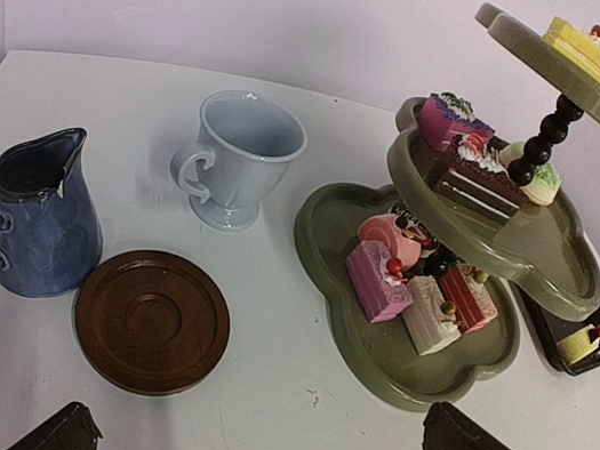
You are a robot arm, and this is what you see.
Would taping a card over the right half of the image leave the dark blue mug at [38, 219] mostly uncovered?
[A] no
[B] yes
B

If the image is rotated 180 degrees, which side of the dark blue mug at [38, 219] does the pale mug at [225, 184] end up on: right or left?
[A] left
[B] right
A

